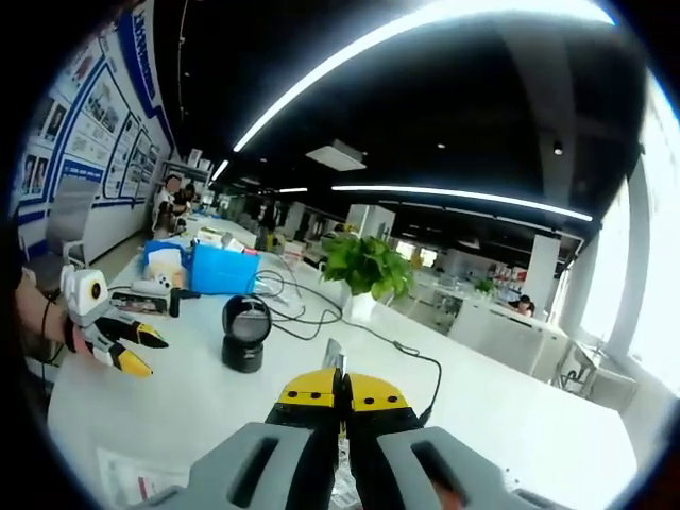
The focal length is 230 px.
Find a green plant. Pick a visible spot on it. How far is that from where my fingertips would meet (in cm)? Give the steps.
Where the fingertips would meet: pixel (372, 354), depth ≈ 12.8 cm
Green plant: pixel (372, 268), depth ≈ 76.6 cm
Forward = object depth − fingertip depth = 76.6 − 12.8 = 63.8 cm
Right of the fingertips ≈ 5.3 cm
Down from the fingertips ≈ -3.6 cm
Distance = √(forward² + right² + down²) = √(63.8² + 5.3² + (-3.6)²) = 64.1 cm
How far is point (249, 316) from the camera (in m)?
0.34
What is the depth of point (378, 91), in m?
2.04
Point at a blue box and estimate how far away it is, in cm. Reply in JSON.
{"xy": [220, 271], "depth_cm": 60.1}
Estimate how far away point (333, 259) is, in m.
0.77
